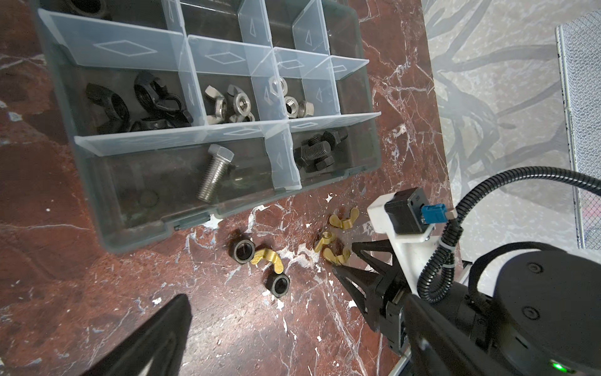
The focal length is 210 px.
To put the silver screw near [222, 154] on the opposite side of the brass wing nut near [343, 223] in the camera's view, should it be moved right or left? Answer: right
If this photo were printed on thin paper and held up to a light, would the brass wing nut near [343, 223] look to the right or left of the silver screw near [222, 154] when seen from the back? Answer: left
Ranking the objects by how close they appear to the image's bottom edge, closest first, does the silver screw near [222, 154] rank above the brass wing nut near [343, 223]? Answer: no
